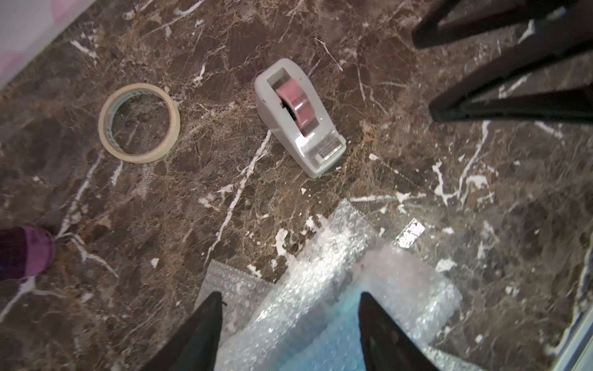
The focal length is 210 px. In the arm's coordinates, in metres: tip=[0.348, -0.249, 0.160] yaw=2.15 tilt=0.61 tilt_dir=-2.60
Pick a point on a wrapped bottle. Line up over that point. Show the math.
Wrapped bottle: at (320, 337)
Where the gripper would land: (286, 250)
Error right in the image ≈ 0.037 m
Error up in the image ≈ -0.090 m
Image right, in the arm's axes = (cos(yaw), sin(yaw)) = (cos(2.15), sin(2.15)) = (-0.547, 0.837)
Image up, in the arm's axes = (-sin(yaw), cos(yaw)) = (-0.837, -0.547)
Move = error right × image right + error up × image up = 0.037 × (-0.547, 0.837) + (-0.090) × (-0.837, -0.547) = (0.055, 0.080) m
New position = tip + move = (0.348, -0.249) + (0.055, 0.080) = (0.403, -0.169) m
Distance to move = √(0.055² + 0.080²) = 0.097 m
Lined up to begin with (within 0.02 m)? 0.097 ≥ 0.02, so no
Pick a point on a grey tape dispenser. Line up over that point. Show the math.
Grey tape dispenser: at (301, 122)
Where the gripper would land: (286, 250)
Error right in the image ≈ 0.015 m
Error up in the image ≈ 0.125 m
Image right, in the arm's axes = (cos(yaw), sin(yaw)) = (cos(2.15), sin(2.15)) = (-0.547, 0.837)
Image up, in the arm's axes = (-sin(yaw), cos(yaw)) = (-0.837, -0.547)
Move = error right × image right + error up × image up = 0.015 × (-0.547, 0.837) + 0.125 × (-0.837, -0.547) = (-0.113, -0.056) m
New position = tip + move = (0.348, -0.249) + (-0.113, -0.056) = (0.235, -0.305) m
Distance to move = √((-0.113)² + (-0.056)²) = 0.126 m
Lined up to begin with (within 0.02 m)? 0.126 ≥ 0.02, so no
